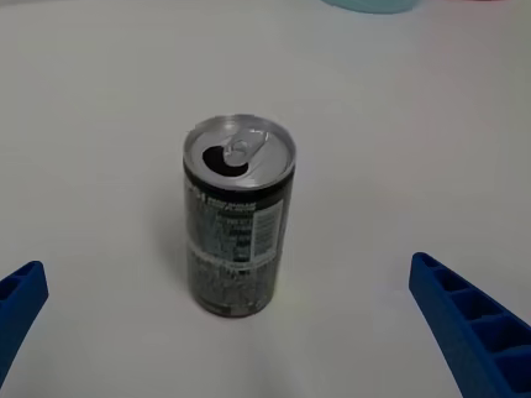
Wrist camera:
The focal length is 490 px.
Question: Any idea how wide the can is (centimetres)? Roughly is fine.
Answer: 5

